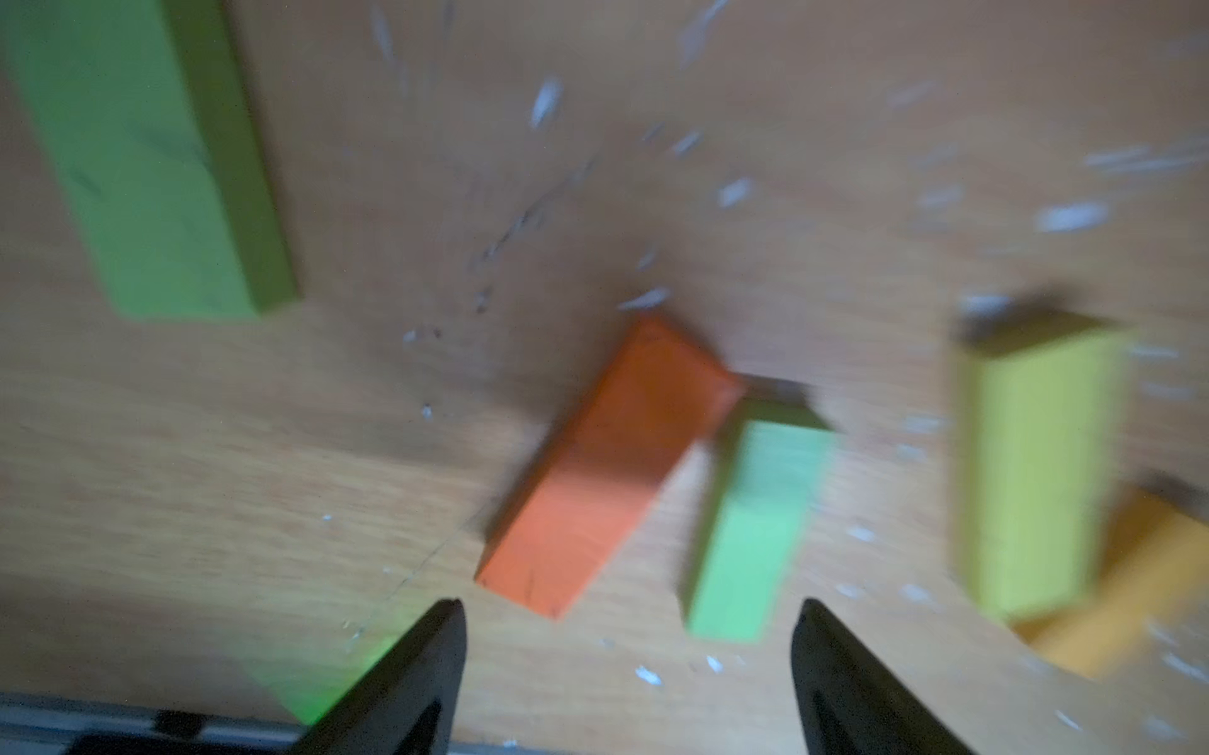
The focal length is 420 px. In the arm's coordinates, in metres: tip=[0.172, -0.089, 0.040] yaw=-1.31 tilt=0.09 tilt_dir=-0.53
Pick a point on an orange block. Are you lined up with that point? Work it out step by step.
Orange block: pixel (665, 394)
Spot straight below the gripper: (612, 540)
Gap right in the image ≈ 0.013 m
Gap up in the image ≈ 0.041 m
Image right, in the arm's axes = (cos(yaw), sin(yaw)) = (cos(-1.31), sin(-1.31)) = (0.258, -0.966)
Image up, in the arm's axes = (-sin(yaw), cos(yaw)) = (0.966, 0.258)
Move = gap right × image right + gap up × image up = 0.013 × (0.258, -0.966) + 0.041 × (0.966, 0.258) = (0.043, -0.002) m
Target = tip + move = (0.172, -0.089) + (0.043, -0.002) = (0.215, -0.091) m
Length of the move = √(0.043² + (-0.002)²) = 0.043 m
Lined up (within 0.02 m)? 0.043 ≥ 0.02, so no
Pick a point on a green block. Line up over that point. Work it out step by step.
Green block: pixel (778, 441)
Spot straight below the gripper: (612, 540)
Gap right in the image ≈ 0.043 m
Gap up in the image ≈ 0.028 m
Image right, in the arm's axes = (cos(yaw), sin(yaw)) = (cos(-1.31), sin(-1.31)) = (0.258, -0.966)
Image up, in the arm's axes = (-sin(yaw), cos(yaw)) = (0.966, 0.258)
Move = gap right × image right + gap up × image up = 0.043 × (0.258, -0.966) + 0.028 × (0.966, 0.258) = (0.038, -0.034) m
Target = tip + move = (0.172, -0.089) + (0.038, -0.034) = (0.210, -0.123) m
Length of the move = √(0.038² + (-0.034)²) = 0.051 m
Lined up to begin with (within 0.02 m)? 0.051 ≥ 0.02, so no
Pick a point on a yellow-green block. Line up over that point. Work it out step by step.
Yellow-green block: pixel (1039, 394)
Spot straight below the gripper: (612, 540)
Gap right in the image ≈ 0.106 m
Gap up in the image ≈ 0.039 m
Image right, in the arm's axes = (cos(yaw), sin(yaw)) = (cos(-1.31), sin(-1.31)) = (0.258, -0.966)
Image up, in the arm's axes = (-sin(yaw), cos(yaw)) = (0.966, 0.258)
Move = gap right × image right + gap up × image up = 0.106 × (0.258, -0.966) + 0.039 × (0.966, 0.258) = (0.065, -0.092) m
Target = tip + move = (0.172, -0.089) + (0.065, -0.092) = (0.237, -0.181) m
Length of the move = √(0.065² + (-0.092)²) = 0.113 m
Lined up to begin with (within 0.02 m)? 0.113 ≥ 0.02, so no
